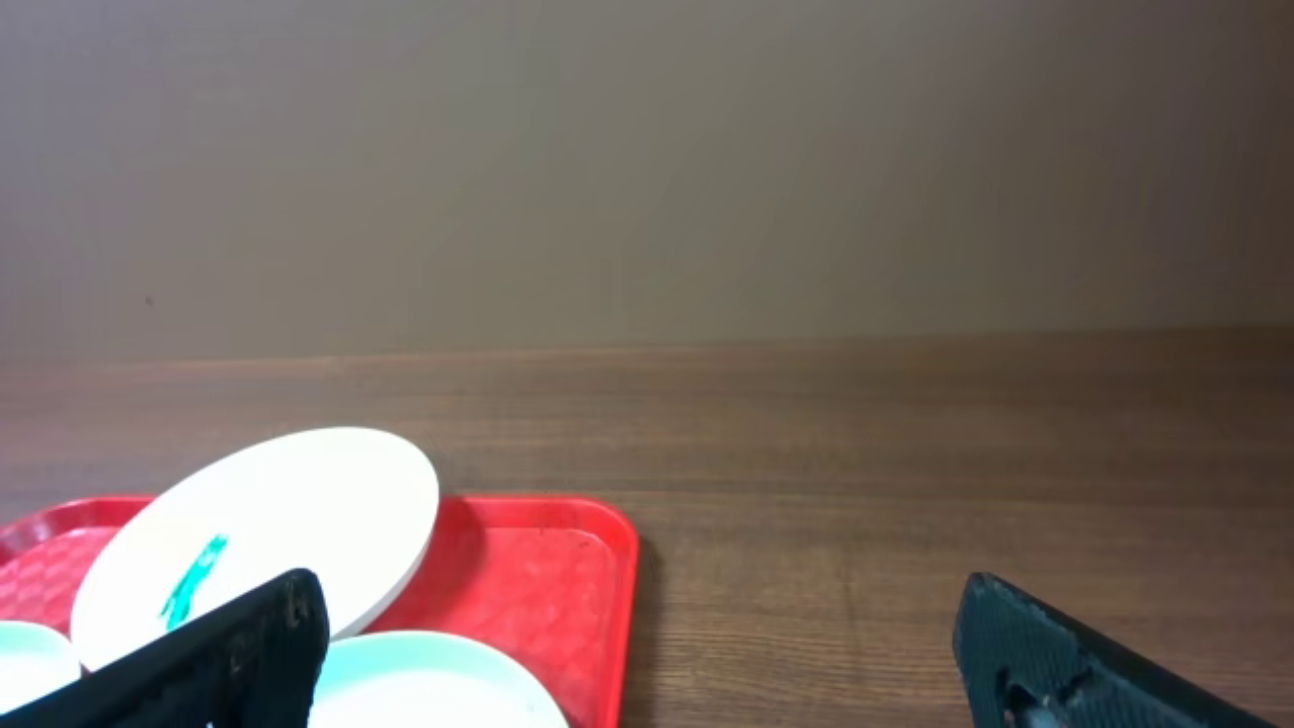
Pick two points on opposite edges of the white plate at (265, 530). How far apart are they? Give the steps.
True size ≈ 18.0 cm
Edge pixels: (94, 564), (434, 518)
Apparent size = sqrt((434 - 94)^2 + (564 - 518)^2) = 343 px
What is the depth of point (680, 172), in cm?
55.6
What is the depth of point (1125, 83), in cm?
50.2
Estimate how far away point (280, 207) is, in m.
0.596
